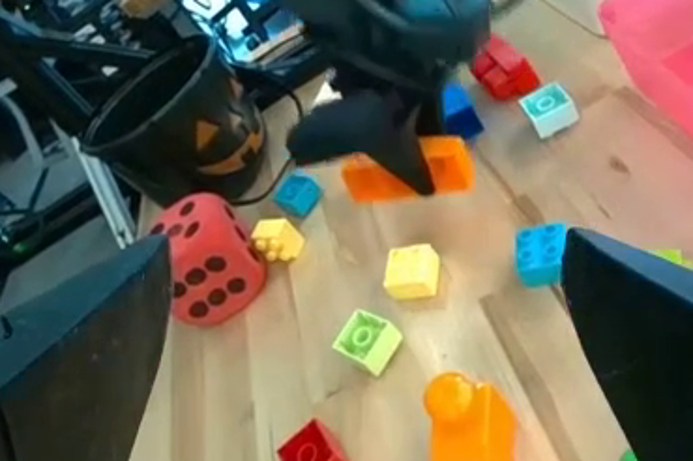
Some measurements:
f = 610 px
| hand-frame displacement to the orange block at (472,426) | right 6.3 centimetres, down 17.3 centimetres, forward 14.2 centimetres |
| fingertip line-up move for the red block at (311,456) | left 1.8 centimetres, down 23.7 centimetres |
| lens-to-yellow block at (411,270) distance | 42.3 centimetres |
